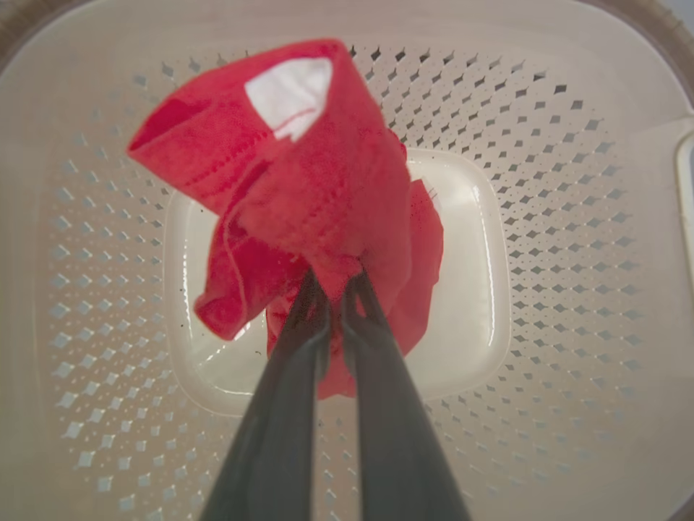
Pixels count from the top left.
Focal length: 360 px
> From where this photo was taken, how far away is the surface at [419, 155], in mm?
Seen from the camera, the surface at [419, 155] lies at a depth of 266 mm.
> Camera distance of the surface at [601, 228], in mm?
The distance between the lens and the surface at [601, 228] is 204 mm.
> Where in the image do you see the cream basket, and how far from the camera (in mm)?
[570, 217], 225 mm
